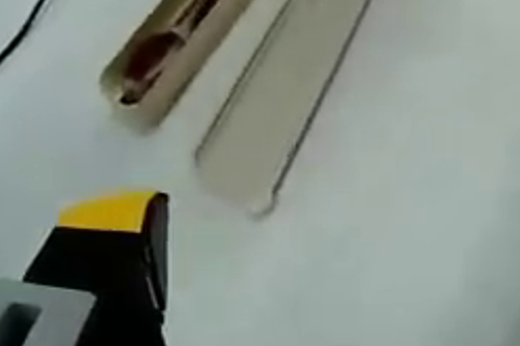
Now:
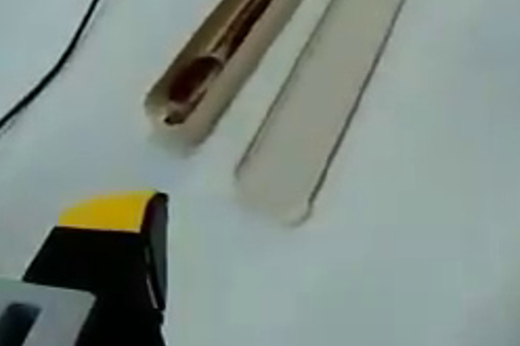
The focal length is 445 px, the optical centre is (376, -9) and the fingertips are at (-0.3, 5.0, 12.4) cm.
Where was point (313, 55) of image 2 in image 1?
[282, 33]
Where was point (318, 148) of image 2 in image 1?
[285, 133]
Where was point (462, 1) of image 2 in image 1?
out of view
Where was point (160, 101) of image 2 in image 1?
[116, 79]
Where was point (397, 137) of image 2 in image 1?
[370, 123]
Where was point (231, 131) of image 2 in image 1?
[192, 111]
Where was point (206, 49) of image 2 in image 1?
[167, 24]
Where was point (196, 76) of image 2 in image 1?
[154, 52]
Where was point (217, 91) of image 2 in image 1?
[177, 68]
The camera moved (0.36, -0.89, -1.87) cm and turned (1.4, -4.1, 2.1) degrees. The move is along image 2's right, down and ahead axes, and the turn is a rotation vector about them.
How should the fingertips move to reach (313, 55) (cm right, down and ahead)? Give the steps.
Match in image 1: (282, 33)
Lens distortion: small
Without the rotation = (282, 33) rotated by (-1.4, 4.1, -2.1) degrees = (316, 46)
Parallax in y = 46 - 55 = -9 px, too small to triangulate
Estimated depth: about 32.1 cm
Right of the camera = (x - centre x) * depth / focal length = (313 - 376) * 32.1 / 445 = -4.5 cm
Down from the camera = (y - centre y) * depth / focal length = (55 - (-9)) * 32.1 / 445 = 4.6 cm
From the fingertips = (right, down, depth) - fingertips = (-4.5, 4.6, 32.1) - (-0.3, 5.0, 12.4) = (-4.2, -0.4, 19.7) cm
Between the fingers? no
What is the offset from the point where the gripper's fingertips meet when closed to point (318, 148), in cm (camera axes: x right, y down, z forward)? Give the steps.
Match in image 1: (285, 133)
Lens distortion: small
Without the rotation = (285, 133) rotated by (-1.4, 4.1, -2.1) degrees = (323, 146)
Parallax in x = 323 - 318 = 5 px, too small to triangulate
Estimated depth: about 26.7 cm
Right of the camera: about -3.6 cm
Down from the camera: about 9.9 cm
From the fingertips = (right, down, depth) - fingertips = (-3.6, 9.9, 26.7) - (-0.3, 5.0, 12.4) = (-3.3, 4.9, 14.3) cm
Between the fingers? no
